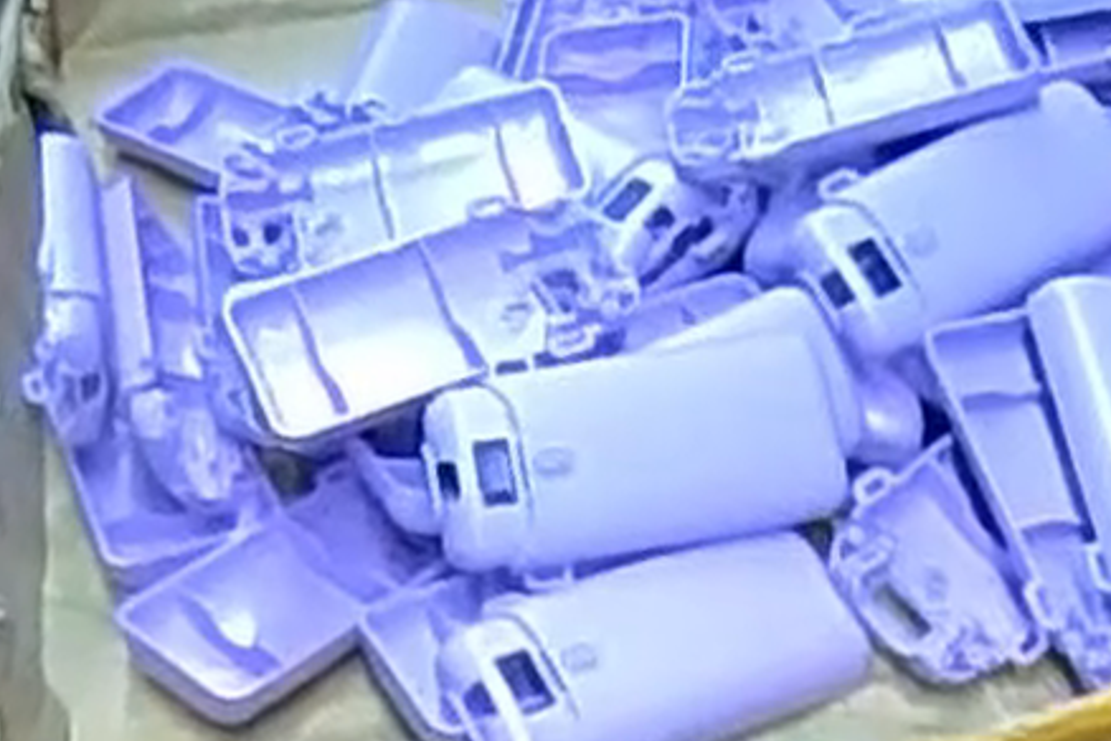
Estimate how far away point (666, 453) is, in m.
0.429
